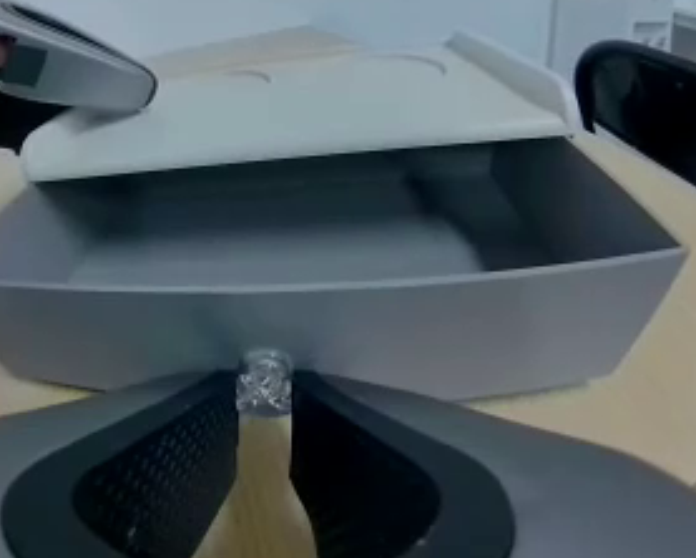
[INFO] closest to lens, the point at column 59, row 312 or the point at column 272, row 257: The point at column 59, row 312.
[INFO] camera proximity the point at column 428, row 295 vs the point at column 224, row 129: The point at column 428, row 295.
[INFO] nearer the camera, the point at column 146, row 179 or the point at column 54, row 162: The point at column 54, row 162.
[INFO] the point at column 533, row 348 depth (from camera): 5.1 in.
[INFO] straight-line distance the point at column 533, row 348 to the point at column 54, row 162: 8.1 in.
